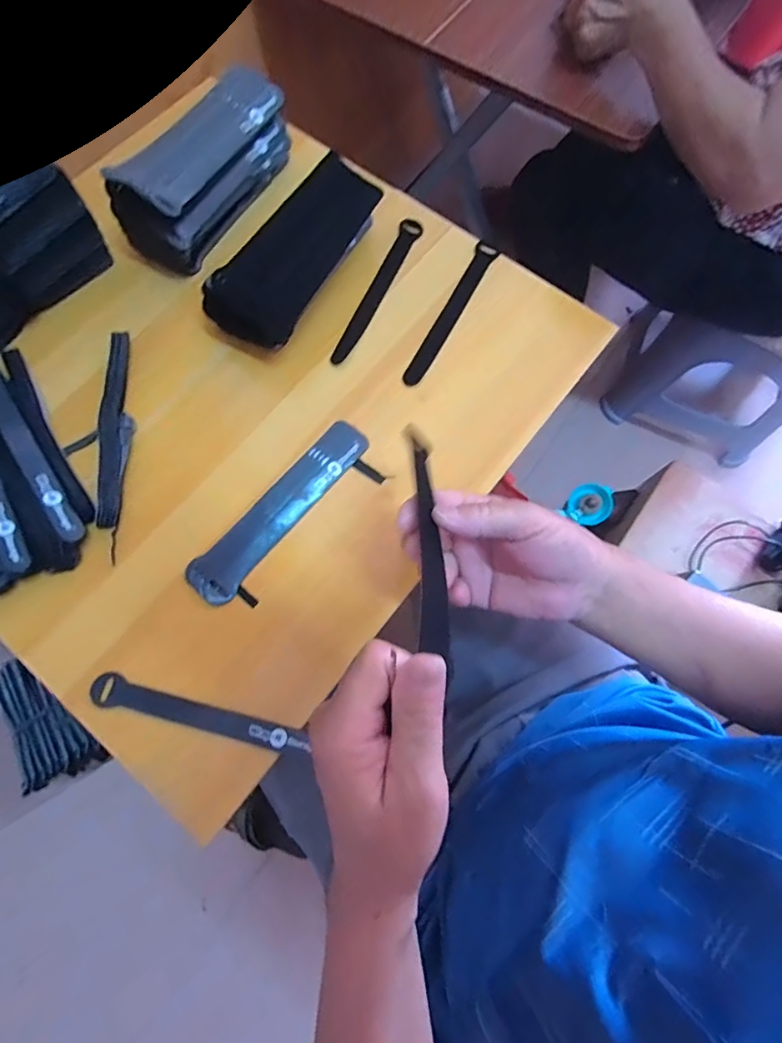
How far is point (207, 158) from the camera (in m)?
0.462
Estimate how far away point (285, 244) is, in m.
0.452
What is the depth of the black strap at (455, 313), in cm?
51.0
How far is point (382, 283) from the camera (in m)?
0.510
